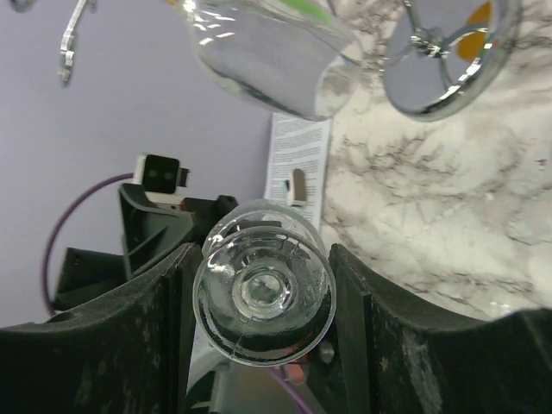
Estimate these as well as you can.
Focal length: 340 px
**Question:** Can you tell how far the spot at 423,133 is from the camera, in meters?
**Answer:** about 0.364 meters

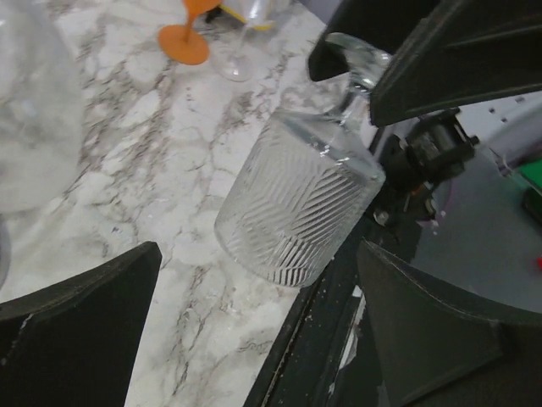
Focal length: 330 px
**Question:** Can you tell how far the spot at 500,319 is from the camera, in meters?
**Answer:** about 0.064 meters

